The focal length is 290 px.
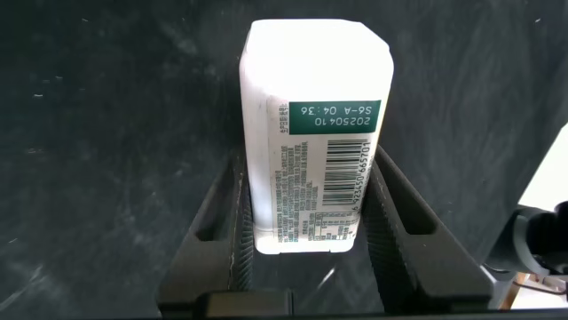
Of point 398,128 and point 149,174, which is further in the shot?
point 398,128

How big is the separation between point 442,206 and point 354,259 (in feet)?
0.40

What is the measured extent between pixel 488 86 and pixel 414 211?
293 millimetres

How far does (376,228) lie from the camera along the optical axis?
0.09m

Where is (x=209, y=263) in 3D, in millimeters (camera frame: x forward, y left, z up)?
(71, 17, -26)

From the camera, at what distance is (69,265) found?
0.397 ft

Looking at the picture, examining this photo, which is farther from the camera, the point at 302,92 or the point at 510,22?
the point at 510,22

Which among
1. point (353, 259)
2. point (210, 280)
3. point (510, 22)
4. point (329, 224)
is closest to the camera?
point (210, 280)

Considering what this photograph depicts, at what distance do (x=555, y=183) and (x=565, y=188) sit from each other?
36 mm

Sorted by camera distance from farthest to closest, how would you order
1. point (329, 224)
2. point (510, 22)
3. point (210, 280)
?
point (510, 22) > point (329, 224) > point (210, 280)

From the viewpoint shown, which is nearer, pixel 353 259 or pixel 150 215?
pixel 150 215

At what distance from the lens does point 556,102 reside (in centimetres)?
40.2

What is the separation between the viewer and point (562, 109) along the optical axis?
41.6 cm

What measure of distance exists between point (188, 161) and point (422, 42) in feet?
0.69

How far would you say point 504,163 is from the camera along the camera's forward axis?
339 mm

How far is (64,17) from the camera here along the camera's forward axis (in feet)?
0.36

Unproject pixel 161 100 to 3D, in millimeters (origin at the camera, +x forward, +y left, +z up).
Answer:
(133, 54, 27)

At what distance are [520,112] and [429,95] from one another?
0.630 feet

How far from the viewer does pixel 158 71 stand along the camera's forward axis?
130 millimetres

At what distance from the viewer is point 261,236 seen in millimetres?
108

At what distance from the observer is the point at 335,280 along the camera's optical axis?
0.693 feet

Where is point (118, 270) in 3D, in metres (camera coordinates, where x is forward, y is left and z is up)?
(0.132, 0.074, -0.052)
